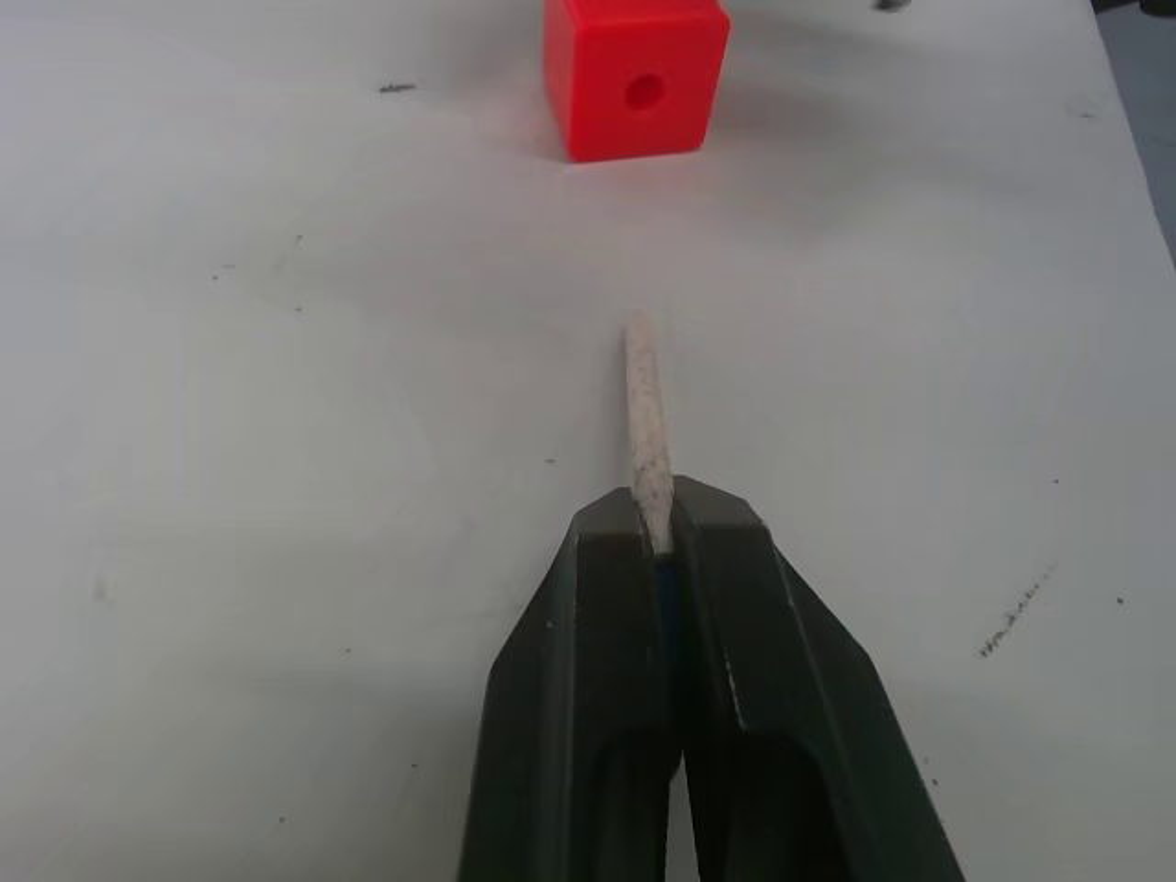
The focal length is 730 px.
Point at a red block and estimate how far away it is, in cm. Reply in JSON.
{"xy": [634, 76], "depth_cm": 13.2}
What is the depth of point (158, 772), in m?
0.08
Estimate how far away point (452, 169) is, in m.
0.14
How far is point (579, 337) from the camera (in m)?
0.12
